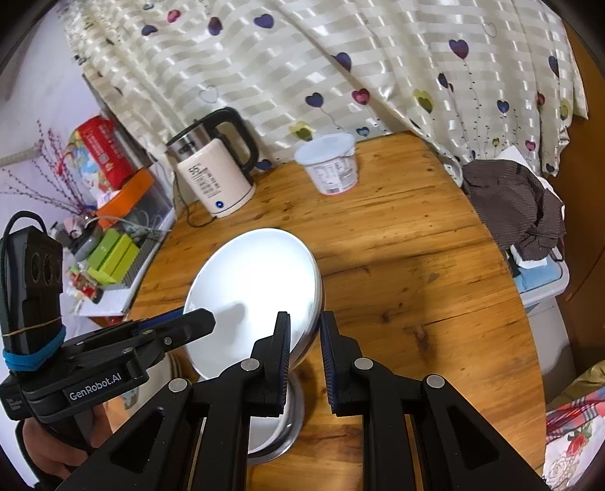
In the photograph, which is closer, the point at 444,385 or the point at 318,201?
the point at 444,385

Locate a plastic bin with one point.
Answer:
(549, 321)

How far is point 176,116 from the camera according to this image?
1.806ft

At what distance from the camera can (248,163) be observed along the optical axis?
0.541 meters

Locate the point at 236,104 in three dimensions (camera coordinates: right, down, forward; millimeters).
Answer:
(-167, -364, 508)

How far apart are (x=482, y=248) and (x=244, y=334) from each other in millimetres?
298

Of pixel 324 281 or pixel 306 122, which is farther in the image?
pixel 306 122

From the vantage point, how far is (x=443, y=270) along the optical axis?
0.823 ft

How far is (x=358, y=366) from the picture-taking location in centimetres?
7.3

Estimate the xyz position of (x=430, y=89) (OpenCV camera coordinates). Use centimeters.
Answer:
(32.5, -40.2, 43.6)

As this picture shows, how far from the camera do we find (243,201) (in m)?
0.567

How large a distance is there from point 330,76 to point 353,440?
0.713 metres

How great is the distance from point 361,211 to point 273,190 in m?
0.257

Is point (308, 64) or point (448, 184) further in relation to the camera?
point (308, 64)

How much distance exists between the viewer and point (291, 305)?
16.1 centimetres

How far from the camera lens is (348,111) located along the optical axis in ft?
1.852

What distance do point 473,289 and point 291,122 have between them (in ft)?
1.947

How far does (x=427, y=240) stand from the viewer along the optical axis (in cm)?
29.0

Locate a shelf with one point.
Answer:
(96,307)
